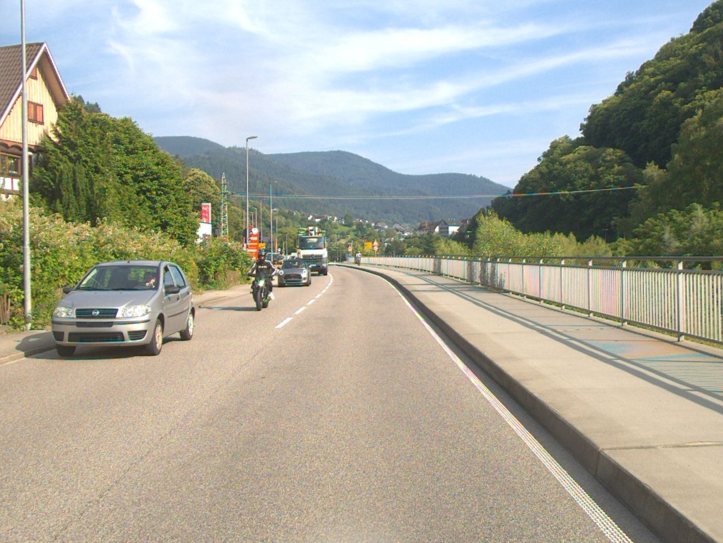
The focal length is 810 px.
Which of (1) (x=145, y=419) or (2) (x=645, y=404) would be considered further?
(1) (x=145, y=419)

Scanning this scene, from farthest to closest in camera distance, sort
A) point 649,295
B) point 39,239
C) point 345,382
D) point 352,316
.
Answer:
1. point 352,316
2. point 39,239
3. point 649,295
4. point 345,382

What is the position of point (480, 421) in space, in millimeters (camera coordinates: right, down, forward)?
(1119, 1343, 7671)

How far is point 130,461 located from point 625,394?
4.61m

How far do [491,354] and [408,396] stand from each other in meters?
2.33

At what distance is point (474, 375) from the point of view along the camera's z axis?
10485mm

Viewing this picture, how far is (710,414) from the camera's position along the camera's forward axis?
681 cm

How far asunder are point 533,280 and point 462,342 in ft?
30.9

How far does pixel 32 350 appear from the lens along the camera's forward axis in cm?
1325

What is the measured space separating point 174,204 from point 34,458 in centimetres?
3831

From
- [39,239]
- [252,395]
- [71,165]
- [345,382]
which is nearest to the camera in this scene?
[252,395]

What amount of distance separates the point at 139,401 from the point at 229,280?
33844 millimetres

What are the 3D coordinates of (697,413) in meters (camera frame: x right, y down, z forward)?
(2.83, 1.14, 6.81)

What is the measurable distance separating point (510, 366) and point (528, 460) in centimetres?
379

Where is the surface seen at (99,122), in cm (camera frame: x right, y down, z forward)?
(-1353, -734, 4217)

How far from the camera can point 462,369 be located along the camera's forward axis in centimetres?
1105

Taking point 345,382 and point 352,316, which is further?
point 352,316

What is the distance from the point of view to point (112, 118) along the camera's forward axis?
43.8 metres

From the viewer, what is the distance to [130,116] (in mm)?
43739

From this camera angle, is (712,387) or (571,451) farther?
(712,387)

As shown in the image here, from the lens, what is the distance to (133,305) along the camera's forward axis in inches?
517

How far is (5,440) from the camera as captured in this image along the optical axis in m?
6.84

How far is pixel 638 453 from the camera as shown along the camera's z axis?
5.59 metres
